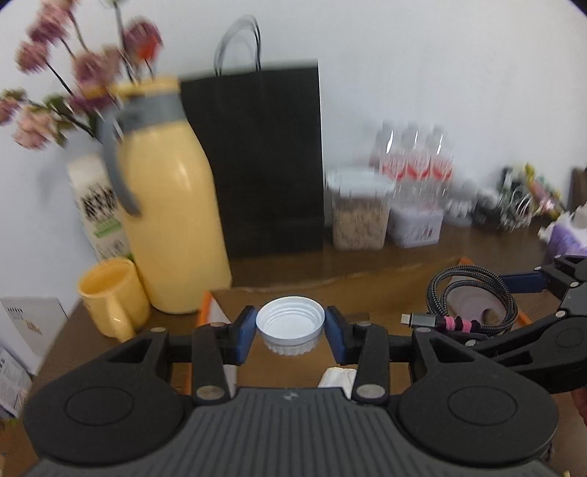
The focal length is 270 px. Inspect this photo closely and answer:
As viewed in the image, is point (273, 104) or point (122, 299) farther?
point (273, 104)

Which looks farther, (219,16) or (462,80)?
(462,80)

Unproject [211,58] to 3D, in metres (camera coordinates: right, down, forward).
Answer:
(-0.152, -0.356, 0.419)

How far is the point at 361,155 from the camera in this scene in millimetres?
541

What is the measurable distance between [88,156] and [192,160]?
0.756ft

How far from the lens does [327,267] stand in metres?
0.451

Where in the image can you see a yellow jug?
[172, 228]

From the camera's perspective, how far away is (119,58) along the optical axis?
256mm

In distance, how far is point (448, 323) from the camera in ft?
0.519

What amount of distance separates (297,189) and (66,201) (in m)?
0.568

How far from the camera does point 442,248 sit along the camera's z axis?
47.6 cm

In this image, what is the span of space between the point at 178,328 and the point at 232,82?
0.371 metres

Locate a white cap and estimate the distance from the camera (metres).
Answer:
(291, 325), 0.133 metres

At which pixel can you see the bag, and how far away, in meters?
(264, 158), 0.422 meters

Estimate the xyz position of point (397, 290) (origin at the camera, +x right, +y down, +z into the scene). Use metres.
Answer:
(0.133, 0.057, 0.324)

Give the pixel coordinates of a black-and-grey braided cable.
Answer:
(473, 290)

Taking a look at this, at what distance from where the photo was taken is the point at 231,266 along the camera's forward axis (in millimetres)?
473

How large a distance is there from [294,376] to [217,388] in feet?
0.749

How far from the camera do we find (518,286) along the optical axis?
0.576ft

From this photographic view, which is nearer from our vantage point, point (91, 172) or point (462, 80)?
point (91, 172)

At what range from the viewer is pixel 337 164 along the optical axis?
54.8 cm
